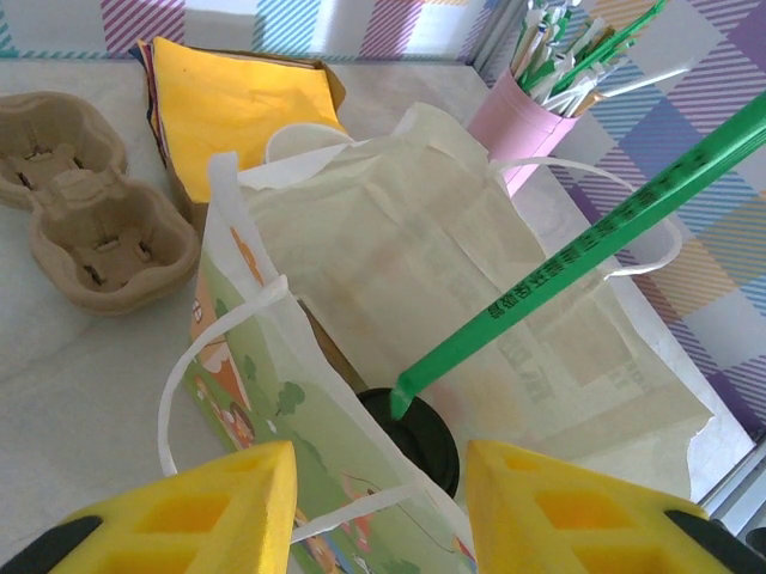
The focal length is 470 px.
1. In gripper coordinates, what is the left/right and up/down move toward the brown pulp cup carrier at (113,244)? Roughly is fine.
The gripper should go 22 cm to the left and 7 cm down.
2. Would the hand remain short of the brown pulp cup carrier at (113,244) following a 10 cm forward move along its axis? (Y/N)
Y
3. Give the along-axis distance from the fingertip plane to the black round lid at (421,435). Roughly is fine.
Close to 16 cm.
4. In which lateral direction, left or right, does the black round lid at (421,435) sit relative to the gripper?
Pretty sure it's right.
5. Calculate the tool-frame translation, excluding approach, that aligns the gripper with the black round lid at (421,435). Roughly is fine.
The in-plane displacement from the gripper axis to the black round lid at (421,435) amounts to 3 cm to the right and 14 cm down.
